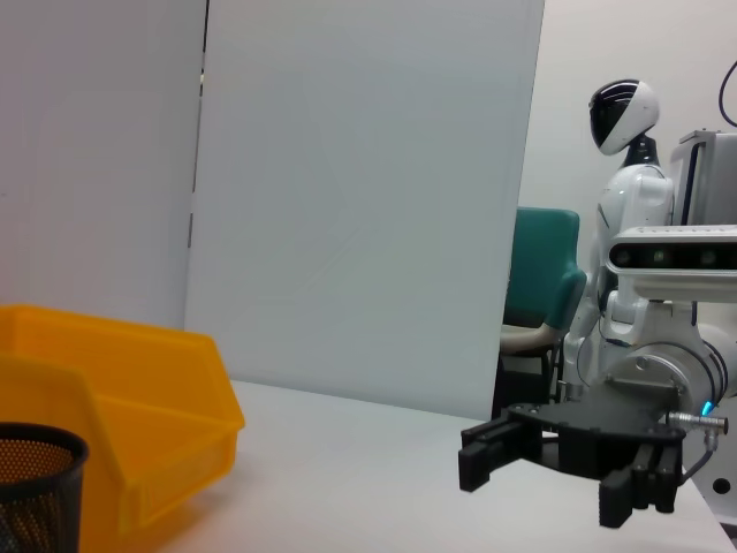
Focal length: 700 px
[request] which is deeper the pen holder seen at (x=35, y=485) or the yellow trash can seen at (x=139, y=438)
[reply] yellow trash can
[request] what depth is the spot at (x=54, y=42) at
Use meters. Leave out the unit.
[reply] 0.606
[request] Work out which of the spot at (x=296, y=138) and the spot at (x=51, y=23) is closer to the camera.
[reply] spot at (x=51, y=23)
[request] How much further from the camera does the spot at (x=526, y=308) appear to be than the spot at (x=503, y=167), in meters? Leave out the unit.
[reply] 0.877
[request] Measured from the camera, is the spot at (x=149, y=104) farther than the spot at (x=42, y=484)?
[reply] Yes
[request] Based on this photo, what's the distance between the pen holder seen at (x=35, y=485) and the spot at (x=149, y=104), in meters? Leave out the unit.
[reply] 0.554
